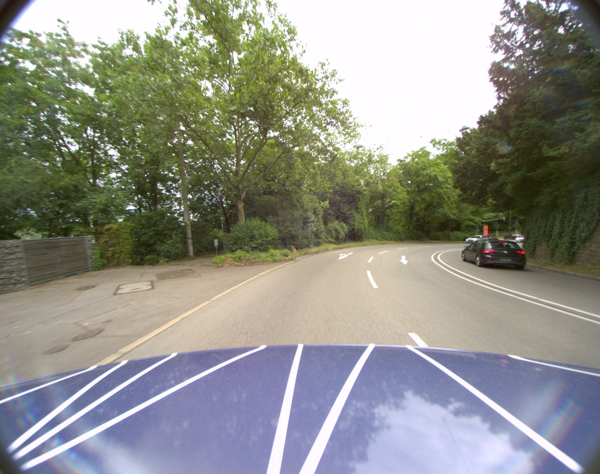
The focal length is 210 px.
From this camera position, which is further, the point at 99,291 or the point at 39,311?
the point at 99,291

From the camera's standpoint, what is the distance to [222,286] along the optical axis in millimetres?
6921

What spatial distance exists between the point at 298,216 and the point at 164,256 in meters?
8.98

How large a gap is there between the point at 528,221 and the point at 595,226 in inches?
270

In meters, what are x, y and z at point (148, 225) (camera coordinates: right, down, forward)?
(-9.10, -0.82, 12.52)

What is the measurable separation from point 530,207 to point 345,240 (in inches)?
597

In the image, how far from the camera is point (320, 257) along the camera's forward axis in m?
15.2

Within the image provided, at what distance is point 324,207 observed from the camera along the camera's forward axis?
21989 millimetres

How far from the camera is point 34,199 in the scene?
952cm

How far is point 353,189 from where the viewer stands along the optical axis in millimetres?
24648

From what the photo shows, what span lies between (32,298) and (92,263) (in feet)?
13.4

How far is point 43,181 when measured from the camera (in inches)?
383

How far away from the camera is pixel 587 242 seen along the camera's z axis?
9.18 m

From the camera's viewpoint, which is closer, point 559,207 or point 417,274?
point 417,274

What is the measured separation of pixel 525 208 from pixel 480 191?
299 centimetres

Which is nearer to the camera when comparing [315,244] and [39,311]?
[39,311]

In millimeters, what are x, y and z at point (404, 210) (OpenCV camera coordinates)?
(18822, -5342, 38481)

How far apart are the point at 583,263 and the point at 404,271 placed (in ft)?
24.7

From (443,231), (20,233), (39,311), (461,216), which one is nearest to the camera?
(39,311)

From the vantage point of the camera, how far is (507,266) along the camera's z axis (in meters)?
9.51

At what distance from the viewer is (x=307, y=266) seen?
10866mm

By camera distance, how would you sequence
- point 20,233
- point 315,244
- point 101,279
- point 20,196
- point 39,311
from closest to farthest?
point 39,311, point 101,279, point 20,196, point 20,233, point 315,244

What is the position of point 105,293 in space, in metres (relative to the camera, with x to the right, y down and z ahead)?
(-6.09, 1.69, 6.56)
